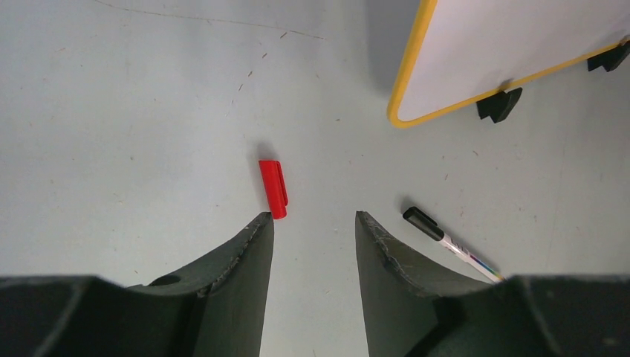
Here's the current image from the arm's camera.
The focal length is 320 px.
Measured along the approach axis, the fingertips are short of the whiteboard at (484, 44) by 10 cm.
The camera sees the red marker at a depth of 21 cm.
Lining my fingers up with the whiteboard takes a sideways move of 10 cm right.
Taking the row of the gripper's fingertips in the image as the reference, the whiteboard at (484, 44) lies above it.
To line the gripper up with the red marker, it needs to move 3 cm left.
